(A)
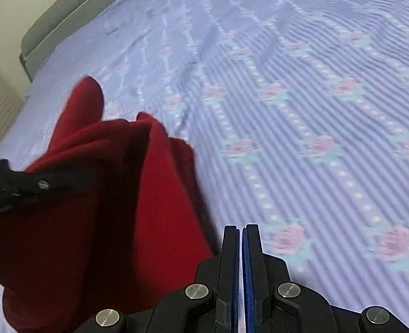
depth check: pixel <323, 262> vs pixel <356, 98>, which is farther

Pixel <356, 98>.

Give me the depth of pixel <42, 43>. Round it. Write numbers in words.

Sixty-six inches.

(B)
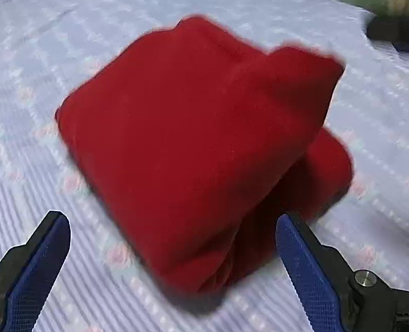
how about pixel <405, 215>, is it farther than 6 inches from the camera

Yes.

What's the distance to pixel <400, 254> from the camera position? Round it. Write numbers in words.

Eight inches.

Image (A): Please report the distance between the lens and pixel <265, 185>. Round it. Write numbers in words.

Eight inches.

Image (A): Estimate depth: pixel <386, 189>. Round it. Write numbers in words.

Six inches.

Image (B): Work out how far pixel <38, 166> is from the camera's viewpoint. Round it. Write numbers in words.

Eleven inches.

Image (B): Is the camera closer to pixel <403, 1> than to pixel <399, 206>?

No.

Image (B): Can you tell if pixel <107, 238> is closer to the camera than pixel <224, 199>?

No.

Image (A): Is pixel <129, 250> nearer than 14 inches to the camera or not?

Yes.

